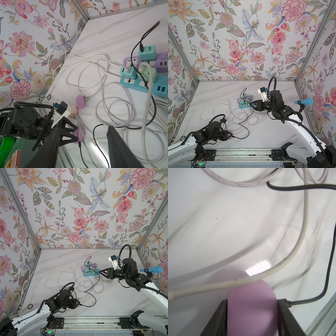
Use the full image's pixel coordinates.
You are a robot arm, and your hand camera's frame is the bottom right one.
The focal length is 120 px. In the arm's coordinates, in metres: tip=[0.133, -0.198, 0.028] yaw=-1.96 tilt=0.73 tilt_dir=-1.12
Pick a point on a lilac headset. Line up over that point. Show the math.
Lilac headset: at (250, 321)
Where the gripper would land: (253, 307)
Offset right in the image ~ -0.011 m
Offset up in the image ~ 0.001 m
Image right, in the arm's axes = (cos(yaw), sin(yaw)) = (cos(-1.96), sin(-1.96)) = (-0.379, -0.925)
Image up, in the arm's axes = (-sin(yaw), cos(yaw)) = (0.925, -0.379)
Move = offset right * image right + offset up * image up = -0.011 * (-0.379, -0.925) + 0.001 * (0.925, -0.379) = (0.005, 0.010) m
Goal = tip + move = (0.133, -0.198) + (0.005, 0.010) = (0.138, -0.188) m
Length of the move = sqrt(0.005**2 + 0.010**2) = 0.011 m
Lined up already (within 0.02 m)? 0.011 < 0.02, so yes
